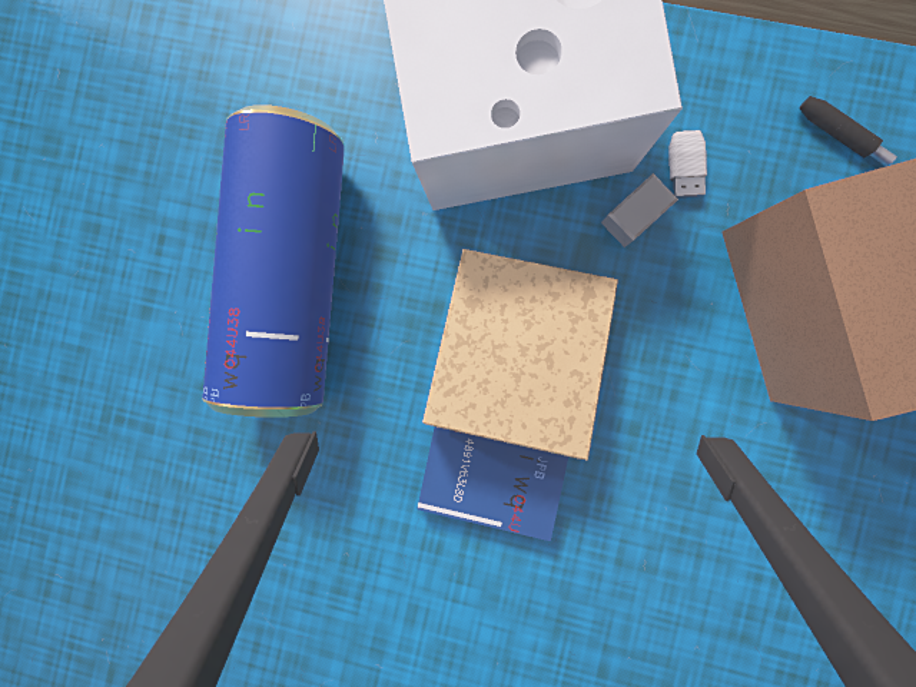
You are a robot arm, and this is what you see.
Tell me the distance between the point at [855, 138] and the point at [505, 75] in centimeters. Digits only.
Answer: 17.6
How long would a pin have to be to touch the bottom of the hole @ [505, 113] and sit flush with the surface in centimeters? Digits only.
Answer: 0.6
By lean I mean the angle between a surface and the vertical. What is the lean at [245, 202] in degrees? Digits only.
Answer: 81
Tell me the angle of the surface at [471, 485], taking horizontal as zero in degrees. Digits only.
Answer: 0
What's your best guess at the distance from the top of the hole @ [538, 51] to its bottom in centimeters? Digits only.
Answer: 0.7
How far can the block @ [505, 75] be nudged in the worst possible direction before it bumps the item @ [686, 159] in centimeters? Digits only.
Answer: 1.7
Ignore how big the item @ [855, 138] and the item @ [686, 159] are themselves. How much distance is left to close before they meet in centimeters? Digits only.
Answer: 4.7
